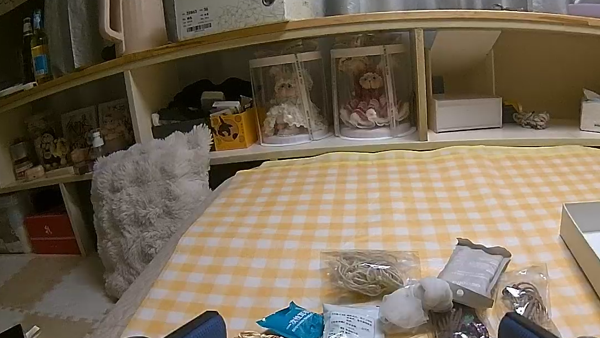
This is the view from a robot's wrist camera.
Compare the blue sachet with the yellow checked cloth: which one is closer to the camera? The blue sachet
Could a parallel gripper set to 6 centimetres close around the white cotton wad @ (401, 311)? Yes
